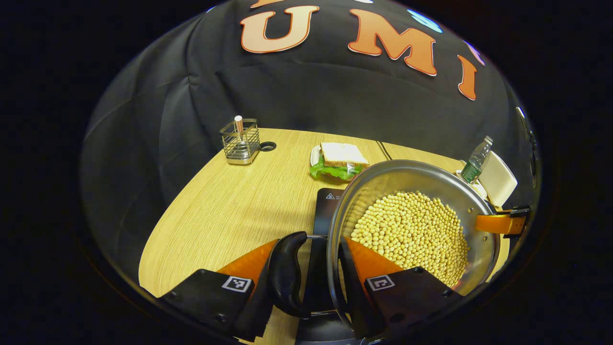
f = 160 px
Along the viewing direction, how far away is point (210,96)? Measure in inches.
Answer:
17.4
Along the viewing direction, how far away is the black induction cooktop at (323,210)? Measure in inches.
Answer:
8.1
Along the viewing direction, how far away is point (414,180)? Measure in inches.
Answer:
7.6
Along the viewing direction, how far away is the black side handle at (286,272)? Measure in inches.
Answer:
3.4
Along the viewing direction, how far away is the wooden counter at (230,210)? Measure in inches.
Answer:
9.5
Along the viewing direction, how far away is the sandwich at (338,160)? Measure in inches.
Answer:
12.9
